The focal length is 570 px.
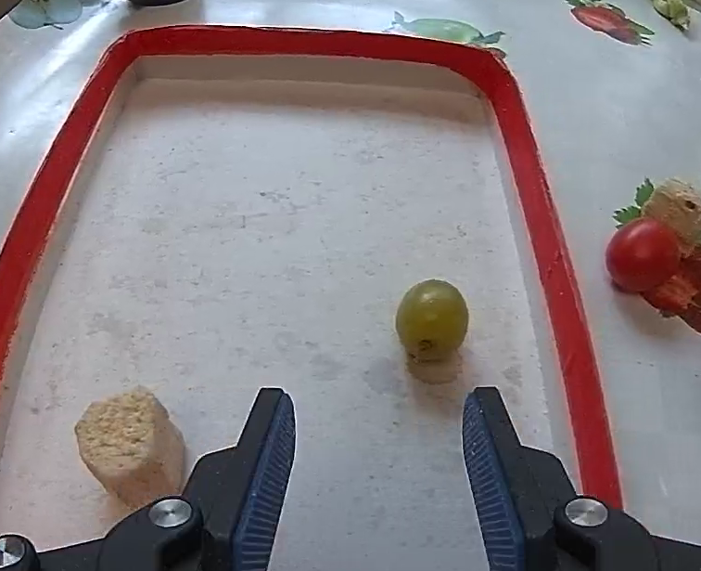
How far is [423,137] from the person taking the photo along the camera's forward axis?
0.902 ft

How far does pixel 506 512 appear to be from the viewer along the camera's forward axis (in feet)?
0.271

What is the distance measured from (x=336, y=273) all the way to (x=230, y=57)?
14.5cm

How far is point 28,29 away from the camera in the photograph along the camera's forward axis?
30.3 centimetres

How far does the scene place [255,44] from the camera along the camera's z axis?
280 millimetres

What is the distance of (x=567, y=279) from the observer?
7.78 inches

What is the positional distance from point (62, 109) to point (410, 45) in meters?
0.193

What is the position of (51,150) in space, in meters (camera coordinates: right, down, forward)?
(-0.126, -0.055, 0.212)

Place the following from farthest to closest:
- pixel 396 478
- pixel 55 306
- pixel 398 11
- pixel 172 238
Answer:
pixel 398 11
pixel 172 238
pixel 55 306
pixel 396 478

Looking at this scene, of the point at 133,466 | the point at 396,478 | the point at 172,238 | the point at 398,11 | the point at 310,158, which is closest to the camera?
the point at 133,466

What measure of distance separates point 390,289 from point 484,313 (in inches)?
1.49

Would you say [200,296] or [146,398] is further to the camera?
[200,296]

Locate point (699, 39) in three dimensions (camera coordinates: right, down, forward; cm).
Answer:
(30.7, -21.4, 40.1)

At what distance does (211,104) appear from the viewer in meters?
0.278

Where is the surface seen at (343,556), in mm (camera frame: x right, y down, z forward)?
(-3, 83, 162)

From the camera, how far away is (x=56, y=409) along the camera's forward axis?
180 millimetres

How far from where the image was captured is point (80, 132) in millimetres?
234

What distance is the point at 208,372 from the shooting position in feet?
0.638

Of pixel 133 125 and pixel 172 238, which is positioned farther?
pixel 133 125

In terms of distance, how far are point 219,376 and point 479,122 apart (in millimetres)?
188

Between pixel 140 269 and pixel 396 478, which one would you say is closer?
pixel 396 478

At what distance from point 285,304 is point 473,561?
11.4cm

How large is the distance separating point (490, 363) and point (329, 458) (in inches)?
2.72
